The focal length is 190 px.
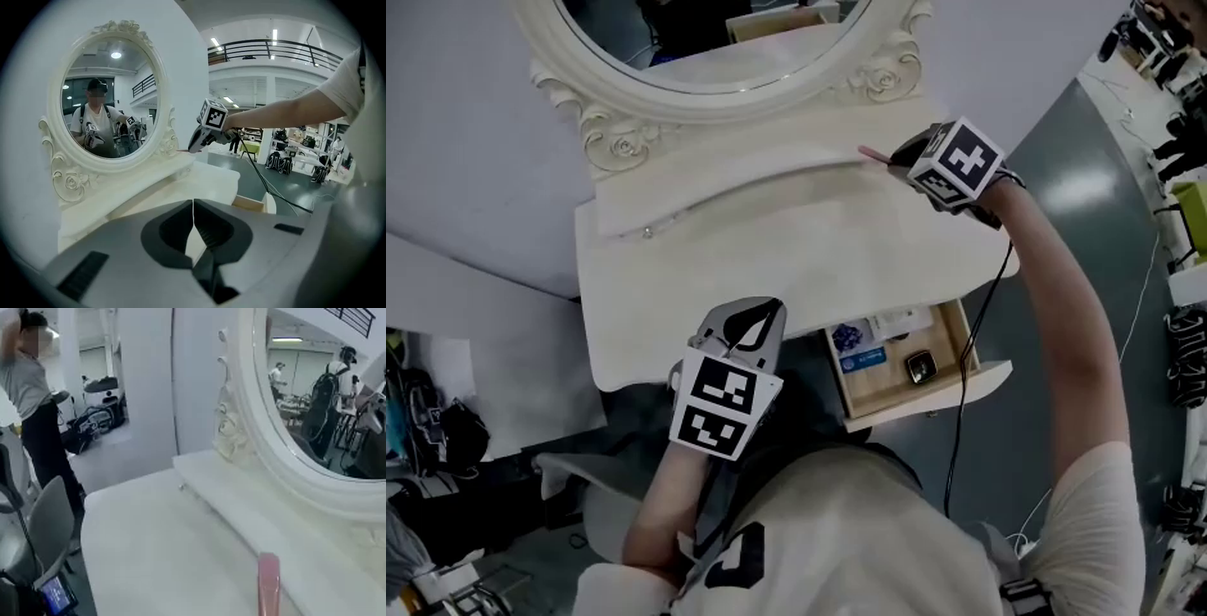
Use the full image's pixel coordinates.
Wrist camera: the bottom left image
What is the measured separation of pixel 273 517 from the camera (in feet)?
1.06

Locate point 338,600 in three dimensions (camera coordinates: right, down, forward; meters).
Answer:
(0.179, 0.173, 0.155)

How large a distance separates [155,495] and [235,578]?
369 millimetres

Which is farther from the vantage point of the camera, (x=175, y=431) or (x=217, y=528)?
(x=175, y=431)

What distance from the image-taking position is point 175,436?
1.25 metres

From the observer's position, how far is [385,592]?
5.11 inches

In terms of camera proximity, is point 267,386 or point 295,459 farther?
point 267,386

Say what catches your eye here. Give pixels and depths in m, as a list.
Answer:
- pink stick (266,603): 0.091 m

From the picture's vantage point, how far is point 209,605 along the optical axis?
0.886 ft

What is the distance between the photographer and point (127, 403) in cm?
109.6

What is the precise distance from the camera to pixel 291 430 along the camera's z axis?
0.35 m

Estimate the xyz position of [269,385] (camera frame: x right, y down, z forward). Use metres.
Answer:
(0.145, -0.168, 0.396)

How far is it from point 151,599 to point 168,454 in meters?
1.01

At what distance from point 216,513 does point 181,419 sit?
747mm

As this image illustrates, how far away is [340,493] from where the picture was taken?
0.21m

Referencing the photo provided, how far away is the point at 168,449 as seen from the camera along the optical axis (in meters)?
1.26

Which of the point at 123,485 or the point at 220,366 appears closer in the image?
the point at 220,366

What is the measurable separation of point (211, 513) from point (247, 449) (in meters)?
0.19
